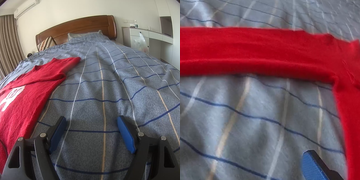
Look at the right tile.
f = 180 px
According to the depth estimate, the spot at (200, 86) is 0.175 m from the camera.
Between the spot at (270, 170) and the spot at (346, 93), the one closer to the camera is the spot at (270, 170).
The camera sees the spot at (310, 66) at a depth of 0.246 m.
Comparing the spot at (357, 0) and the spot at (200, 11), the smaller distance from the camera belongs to the spot at (200, 11).
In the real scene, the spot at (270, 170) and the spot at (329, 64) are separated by 0.205 m, point to point.
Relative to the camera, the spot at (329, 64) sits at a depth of 0.285 m.
